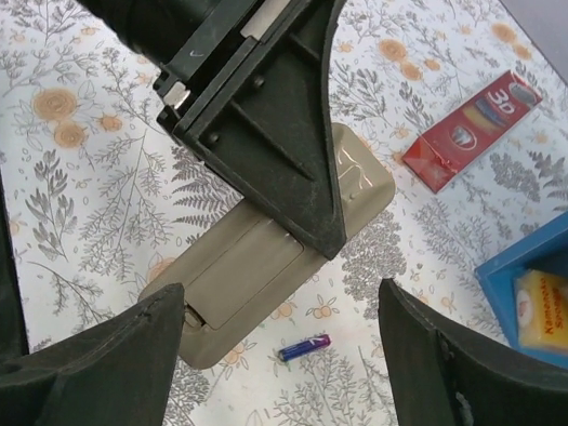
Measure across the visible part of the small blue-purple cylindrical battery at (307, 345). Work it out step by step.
True size ≈ 4.5 cm
Edges: (279, 357), (329, 337)
Apparent size = sqrt((329 - 279)^2 + (357 - 337)^2) = 54 px
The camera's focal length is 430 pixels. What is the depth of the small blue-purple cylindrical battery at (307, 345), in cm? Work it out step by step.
Depth = focal length * true size / apparent size = 430 * 4.5 / 54 = 35.8 cm
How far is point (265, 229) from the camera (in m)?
0.19
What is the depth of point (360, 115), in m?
0.48
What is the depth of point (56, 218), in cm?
35.9
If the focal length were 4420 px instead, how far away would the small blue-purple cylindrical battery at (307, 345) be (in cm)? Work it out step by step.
Depth = focal length * true size / apparent size = 4420 * 4.5 / 54 = 368.3 cm
